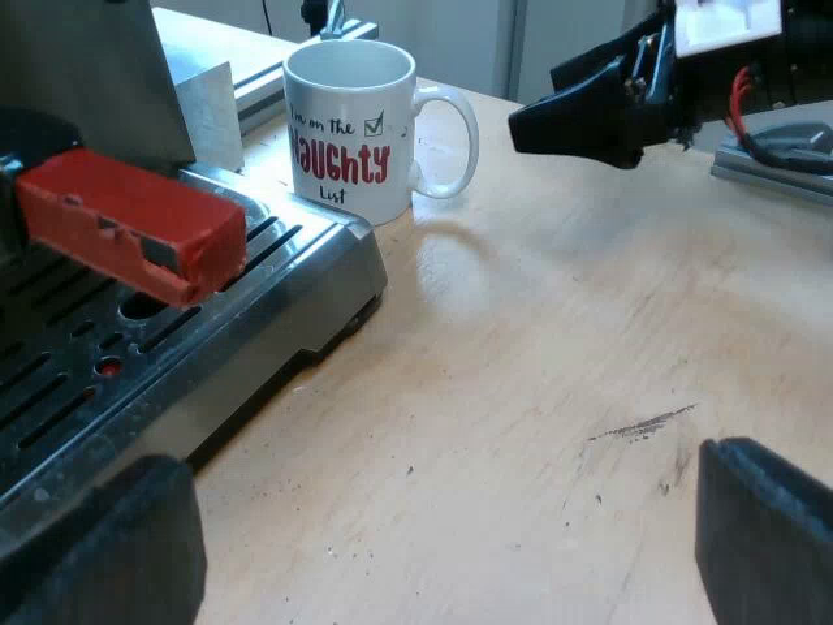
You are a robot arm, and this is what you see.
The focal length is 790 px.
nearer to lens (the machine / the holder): holder
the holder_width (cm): 2.4
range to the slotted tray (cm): 32.2
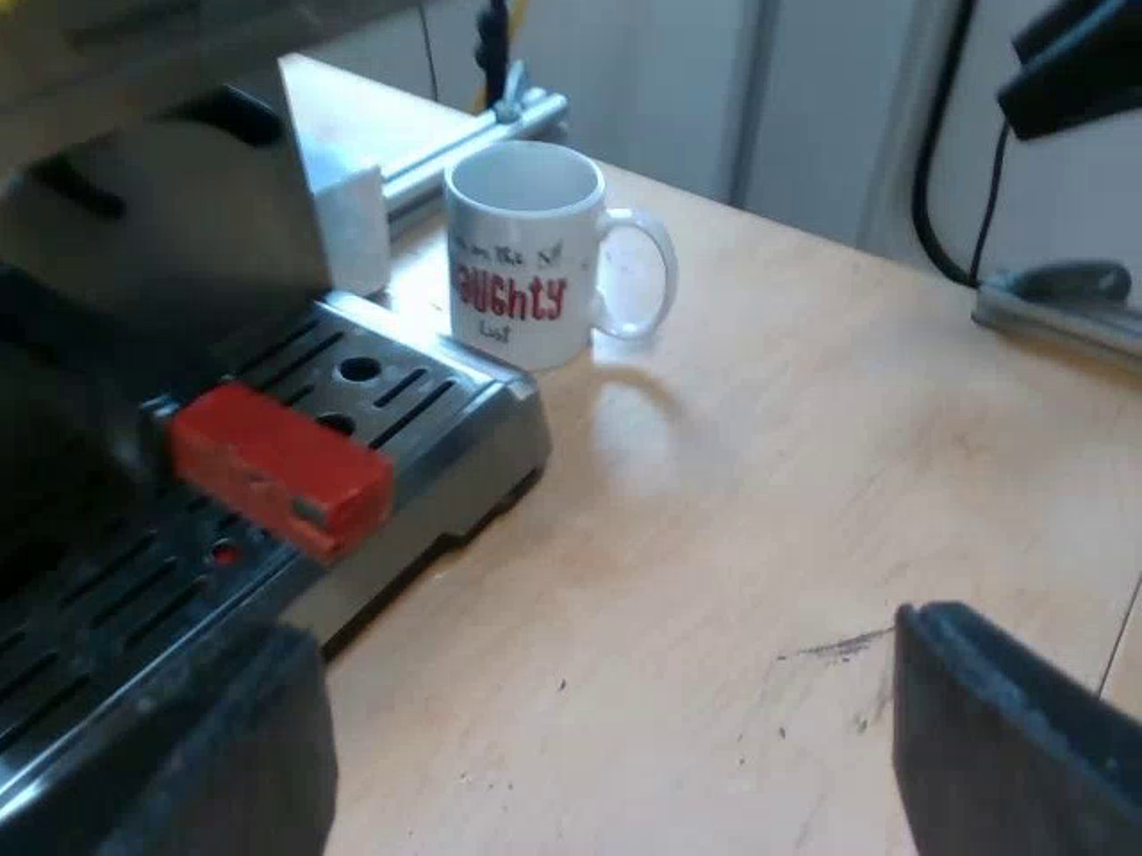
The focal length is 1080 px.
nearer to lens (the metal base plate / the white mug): white mug
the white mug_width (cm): 11.6
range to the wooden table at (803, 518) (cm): 50.2
